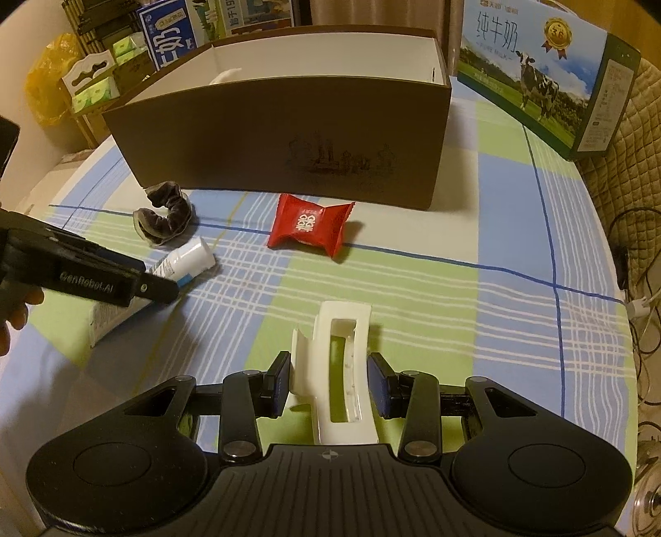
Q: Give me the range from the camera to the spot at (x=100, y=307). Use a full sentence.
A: Measured from the camera, the spot at (x=100, y=307) is 21.0 centimetres away.
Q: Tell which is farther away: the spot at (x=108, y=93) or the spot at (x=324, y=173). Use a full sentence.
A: Of the spot at (x=108, y=93) and the spot at (x=324, y=173), the one farther from the camera is the spot at (x=108, y=93).
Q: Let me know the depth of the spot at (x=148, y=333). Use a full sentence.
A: The spot at (x=148, y=333) appears at a camera distance of 21.5 centimetres.
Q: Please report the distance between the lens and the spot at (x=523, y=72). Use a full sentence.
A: The estimated depth of the spot at (x=523, y=72) from the camera is 29.3 centimetres.
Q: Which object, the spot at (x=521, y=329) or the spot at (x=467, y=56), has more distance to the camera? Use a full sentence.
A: Depth comparison of the spot at (x=521, y=329) and the spot at (x=467, y=56): the farther is the spot at (x=467, y=56).
